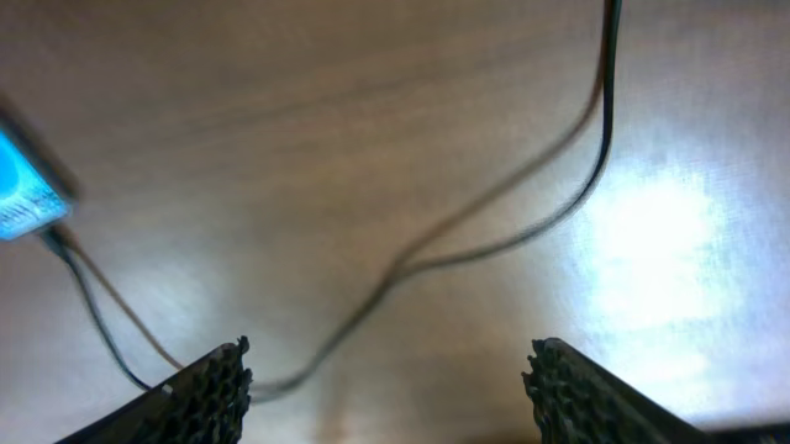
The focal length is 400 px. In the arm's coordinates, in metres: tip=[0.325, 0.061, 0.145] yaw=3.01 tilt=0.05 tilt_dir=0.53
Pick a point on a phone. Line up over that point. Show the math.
Phone: pixel (33, 191)
Spot straight below the gripper: (404, 163)
Gap right in the image ≈ -0.230 m
Gap up in the image ≈ -0.021 m
Image right, in the arm's axes = (cos(yaw), sin(yaw)) = (cos(3.01), sin(3.01)) = (-0.991, 0.131)
Image up, in the arm's axes = (-sin(yaw), cos(yaw)) = (-0.131, -0.991)
Move = gap right × image right + gap up × image up = -0.230 × (-0.991, 0.131) + (-0.021) × (-0.131, -0.991) = (0.231, -0.009) m
Target = tip + move = (0.325, 0.061) + (0.231, -0.009) = (0.556, 0.052) m
Length of the move = √(0.231² + (-0.009)²) = 0.231 m
Lined up already (within 0.02 m)? 0.231 ≥ 0.02, so no
